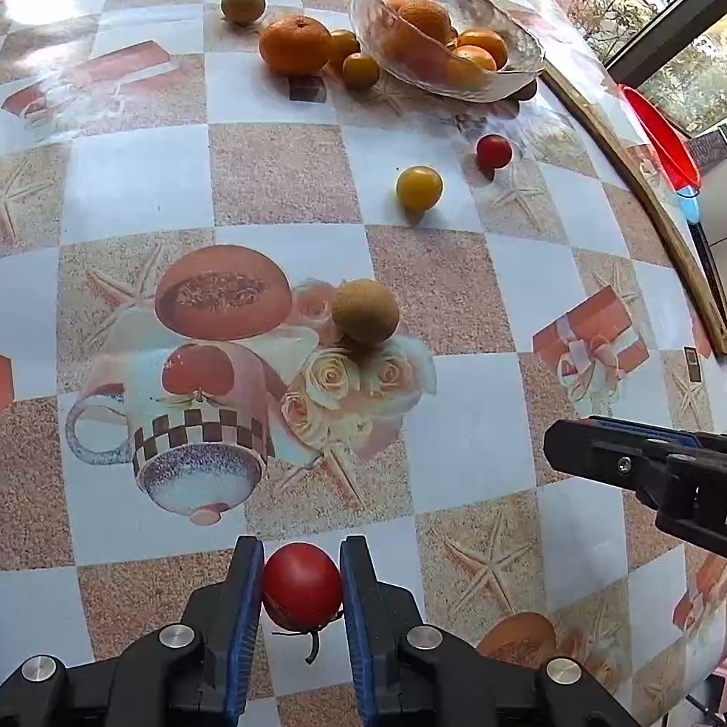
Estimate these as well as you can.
Suppose the red cherry tomato at <302, 584> gets packed so it sits right over the yellow tomato at <418, 188>. In the photo, does the red cherry tomato at <302, 584> move right or left? right
If I exchange the positions of the yellow tomato at <418, 188> and the red cherry tomato at <302, 584>, which way does the yellow tomato at <418, 188> travel in this photo, left or right? left
Suppose the red cherry tomato at <302, 584> and the yellow tomato at <418, 188> were aligned directly in front of the lens, one behind the other. Which would hide the other, the yellow tomato at <418, 188> or the red cherry tomato at <302, 584>? the red cherry tomato
Using a depth slice that isolates whichever of the red cherry tomato at <302, 584> and the brown longan is nearer, would the slice contain the brown longan? no
